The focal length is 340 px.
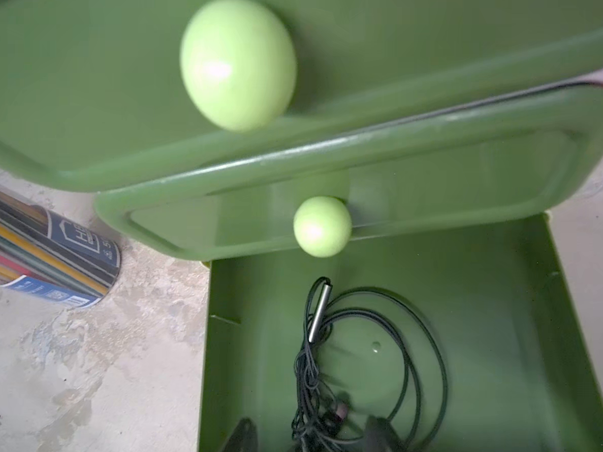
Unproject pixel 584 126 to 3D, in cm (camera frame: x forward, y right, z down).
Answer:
(10.1, 8.4, -2.7)

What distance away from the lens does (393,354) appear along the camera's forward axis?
0.724ft

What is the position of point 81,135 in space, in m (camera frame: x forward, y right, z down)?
(0.107, -0.066, -0.025)

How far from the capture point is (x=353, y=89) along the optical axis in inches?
3.63

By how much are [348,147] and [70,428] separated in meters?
0.322

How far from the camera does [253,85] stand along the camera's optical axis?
7.3 centimetres

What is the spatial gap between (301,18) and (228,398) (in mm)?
211

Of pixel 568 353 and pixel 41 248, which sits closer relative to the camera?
pixel 568 353

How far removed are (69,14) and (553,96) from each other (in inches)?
4.75

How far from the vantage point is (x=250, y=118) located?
0.250 feet

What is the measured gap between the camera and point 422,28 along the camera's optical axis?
77 mm

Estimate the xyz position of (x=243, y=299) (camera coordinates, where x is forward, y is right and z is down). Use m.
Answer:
(0.254, -0.043, 0.051)

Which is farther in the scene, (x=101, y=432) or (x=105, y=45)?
(x=101, y=432)

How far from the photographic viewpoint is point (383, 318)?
22.8cm

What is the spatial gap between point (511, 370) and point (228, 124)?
0.209m

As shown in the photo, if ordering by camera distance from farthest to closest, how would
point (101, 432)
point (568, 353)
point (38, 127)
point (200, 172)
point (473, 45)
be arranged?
point (101, 432)
point (568, 353)
point (200, 172)
point (38, 127)
point (473, 45)

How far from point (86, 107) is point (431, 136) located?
0.331 ft

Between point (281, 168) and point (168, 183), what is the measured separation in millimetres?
45

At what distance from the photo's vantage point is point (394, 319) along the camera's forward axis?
229 millimetres

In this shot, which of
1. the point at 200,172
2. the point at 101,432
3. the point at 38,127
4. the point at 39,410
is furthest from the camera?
the point at 39,410

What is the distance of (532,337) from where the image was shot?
7.51 inches

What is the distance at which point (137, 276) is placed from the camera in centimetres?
32.3

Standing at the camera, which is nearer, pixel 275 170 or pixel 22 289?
pixel 275 170
